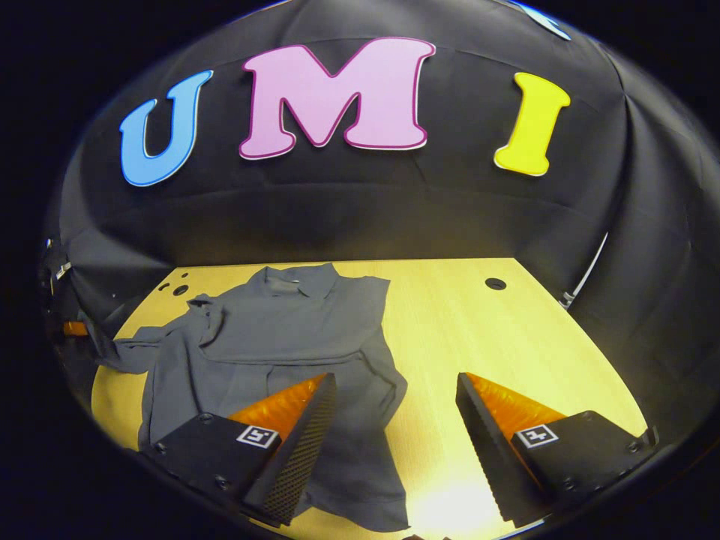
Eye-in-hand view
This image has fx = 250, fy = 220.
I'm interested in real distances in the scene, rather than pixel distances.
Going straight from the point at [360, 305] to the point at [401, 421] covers 259 mm.
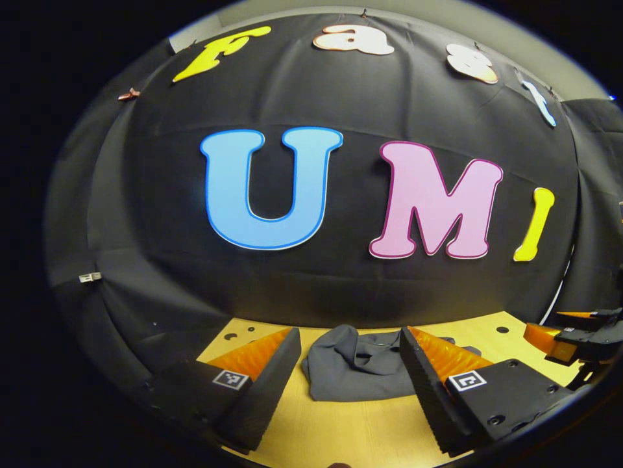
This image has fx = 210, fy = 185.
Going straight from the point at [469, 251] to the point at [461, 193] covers 185 mm.
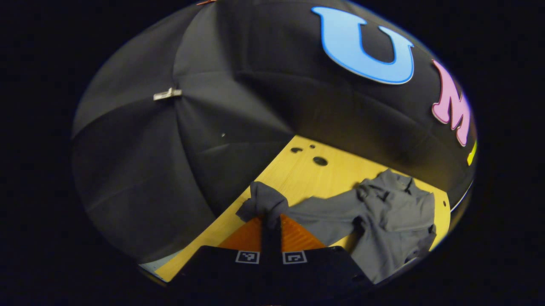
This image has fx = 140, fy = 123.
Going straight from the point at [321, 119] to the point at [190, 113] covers 464 mm.
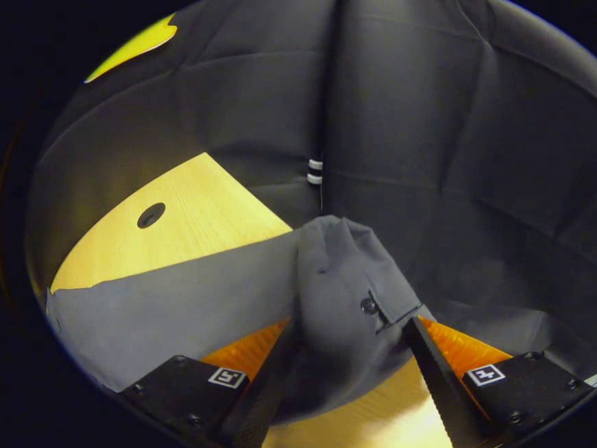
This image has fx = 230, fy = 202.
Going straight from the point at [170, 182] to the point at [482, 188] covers 613 mm.
